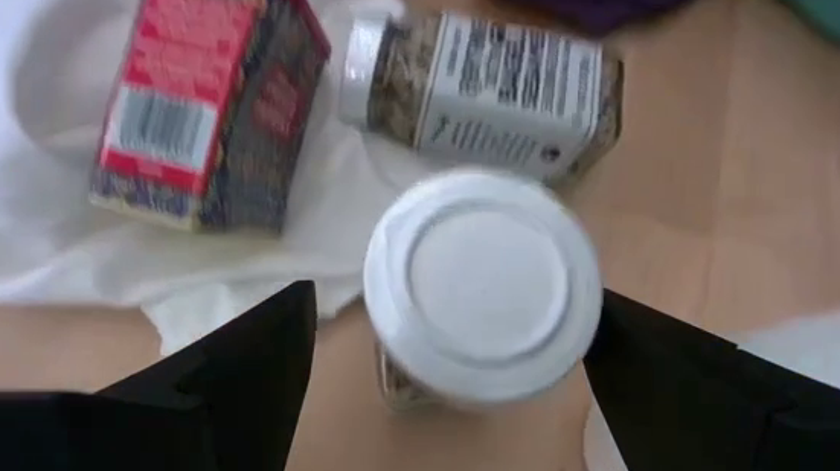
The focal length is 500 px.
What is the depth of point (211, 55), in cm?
13.8
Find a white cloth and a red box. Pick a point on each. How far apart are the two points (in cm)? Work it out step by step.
White cloth: at (34, 169), depth ~ 15.0 cm
Red box: at (208, 86), depth ~ 13.8 cm
Offset in the image plane ~ 6.2 cm
Depth offset = 15.0 - 13.8 = 1.2 cm
Total distance = sqrt(offset in the image plane**2 + depth offset**2) = sqrt(6.2**2 + 1.2**2) = 6.3 cm
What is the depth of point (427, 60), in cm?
18.8
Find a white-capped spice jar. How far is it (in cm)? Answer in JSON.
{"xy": [484, 284], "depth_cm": 9.0}
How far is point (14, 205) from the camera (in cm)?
15.8
